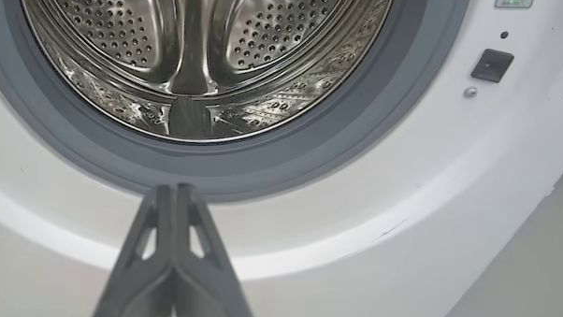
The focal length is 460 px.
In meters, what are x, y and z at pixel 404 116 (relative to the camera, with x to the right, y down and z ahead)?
(0.093, -0.033, 0.390)

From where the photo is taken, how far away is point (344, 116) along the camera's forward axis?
39.7cm

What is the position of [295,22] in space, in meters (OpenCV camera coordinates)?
(0.018, -0.214, 0.751)

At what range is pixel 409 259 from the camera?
17.65 inches

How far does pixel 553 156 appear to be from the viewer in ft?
1.33

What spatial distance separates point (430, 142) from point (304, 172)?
0.10 metres

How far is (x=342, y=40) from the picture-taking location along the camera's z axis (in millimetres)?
733

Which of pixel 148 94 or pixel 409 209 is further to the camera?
pixel 148 94

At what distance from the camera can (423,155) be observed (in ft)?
1.34

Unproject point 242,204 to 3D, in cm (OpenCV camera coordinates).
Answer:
(-3.5, 4.1, 41.2)

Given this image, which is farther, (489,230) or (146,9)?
(146,9)

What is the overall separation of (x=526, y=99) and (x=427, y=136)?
7.1 centimetres

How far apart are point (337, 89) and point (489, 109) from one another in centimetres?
11.7

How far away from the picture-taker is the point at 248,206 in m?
0.41

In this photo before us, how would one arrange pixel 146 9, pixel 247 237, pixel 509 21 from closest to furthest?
pixel 509 21, pixel 247 237, pixel 146 9

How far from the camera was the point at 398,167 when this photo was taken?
1.356 feet

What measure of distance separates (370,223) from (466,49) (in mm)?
163

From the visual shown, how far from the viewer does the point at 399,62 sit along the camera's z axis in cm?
36.4

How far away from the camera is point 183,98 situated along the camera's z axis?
2.431ft

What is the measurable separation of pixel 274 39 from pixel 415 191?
1.375 feet

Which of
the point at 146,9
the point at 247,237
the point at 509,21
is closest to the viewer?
the point at 509,21

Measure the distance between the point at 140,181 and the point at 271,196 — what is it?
116 mm
